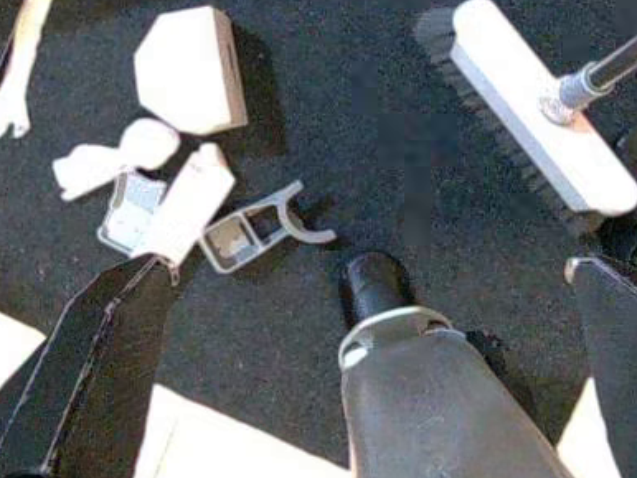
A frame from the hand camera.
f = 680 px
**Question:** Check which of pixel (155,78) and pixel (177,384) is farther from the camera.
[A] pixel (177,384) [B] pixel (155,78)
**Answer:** A

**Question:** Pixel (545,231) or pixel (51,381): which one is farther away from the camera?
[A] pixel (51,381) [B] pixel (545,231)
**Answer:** B

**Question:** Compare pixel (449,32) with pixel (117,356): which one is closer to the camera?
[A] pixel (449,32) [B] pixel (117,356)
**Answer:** B

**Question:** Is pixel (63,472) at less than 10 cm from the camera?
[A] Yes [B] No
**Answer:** A

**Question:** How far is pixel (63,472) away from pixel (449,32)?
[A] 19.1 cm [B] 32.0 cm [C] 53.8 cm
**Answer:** C

